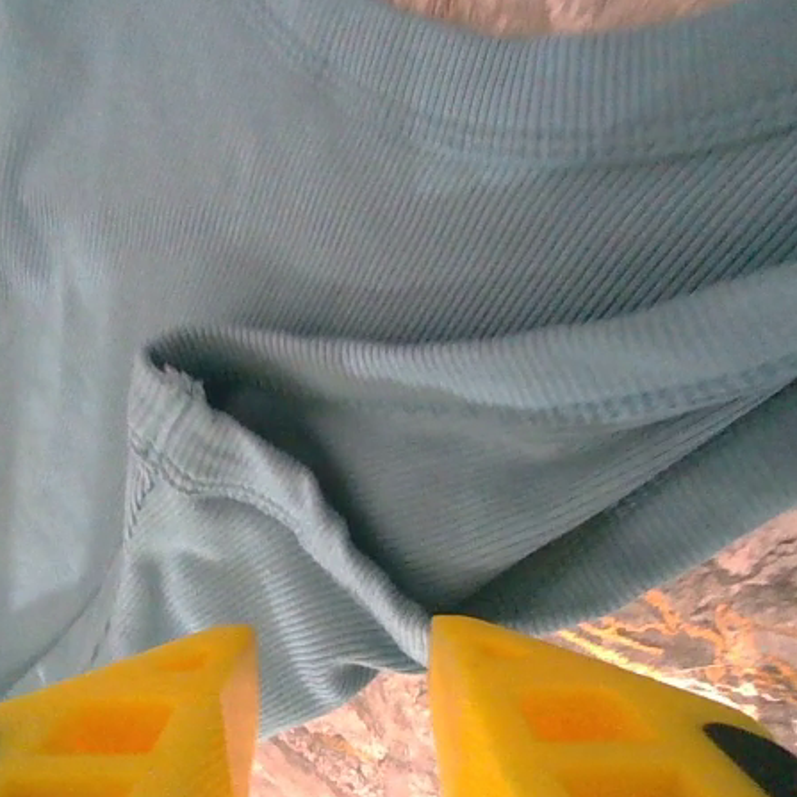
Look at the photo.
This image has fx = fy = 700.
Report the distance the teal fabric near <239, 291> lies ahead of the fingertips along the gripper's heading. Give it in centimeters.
8.5 cm

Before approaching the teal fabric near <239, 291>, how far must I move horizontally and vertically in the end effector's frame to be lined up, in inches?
left 0.9 in, then up 0.9 in

